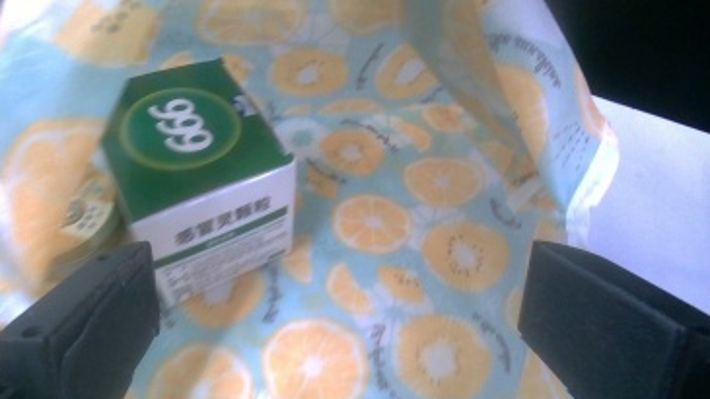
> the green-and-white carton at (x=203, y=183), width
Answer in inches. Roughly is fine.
3 in.
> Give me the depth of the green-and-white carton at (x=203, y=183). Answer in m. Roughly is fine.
0.18 m.
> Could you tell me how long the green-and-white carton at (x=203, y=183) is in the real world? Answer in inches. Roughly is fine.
4 in.
